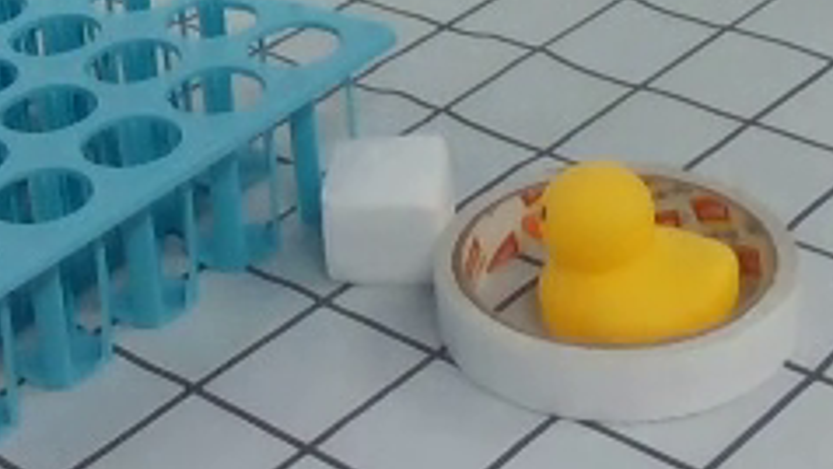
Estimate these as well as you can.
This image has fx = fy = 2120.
If you average the pixel positions of the white cube at (386, 204) and the duck, is the result to the right or left of the white cube at (386, 204)? -> right
To back away from the duck, should the gripper move toward the right or left side of the image? -> left
